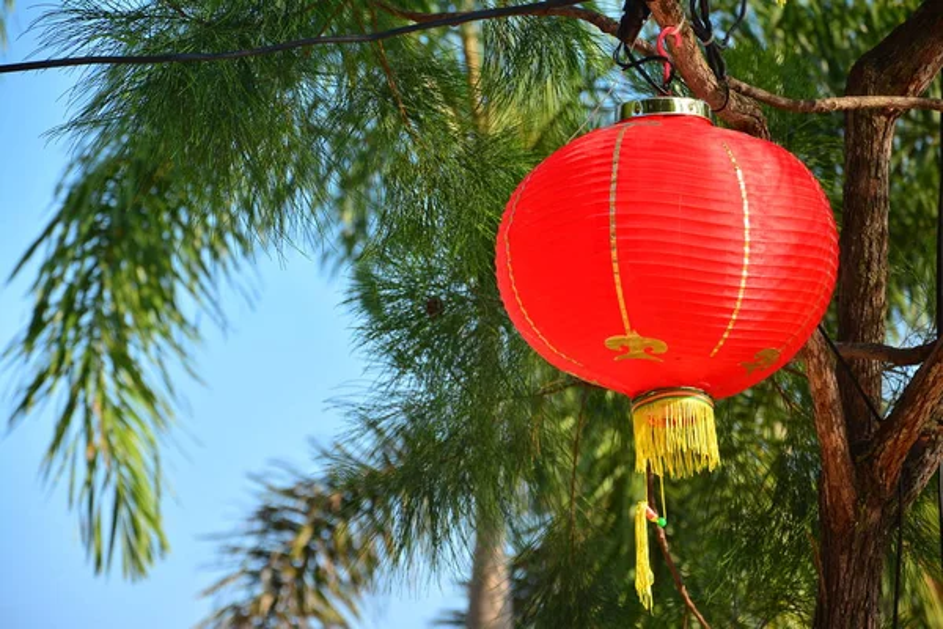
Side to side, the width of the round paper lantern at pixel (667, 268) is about 0.32 metres.
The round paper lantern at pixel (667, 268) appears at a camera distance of 2.01 metres.
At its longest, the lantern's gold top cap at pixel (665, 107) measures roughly 0.09 metres.
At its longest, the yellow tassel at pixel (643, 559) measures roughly 0.11 metres.
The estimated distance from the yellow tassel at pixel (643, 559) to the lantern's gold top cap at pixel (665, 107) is 0.49 metres.
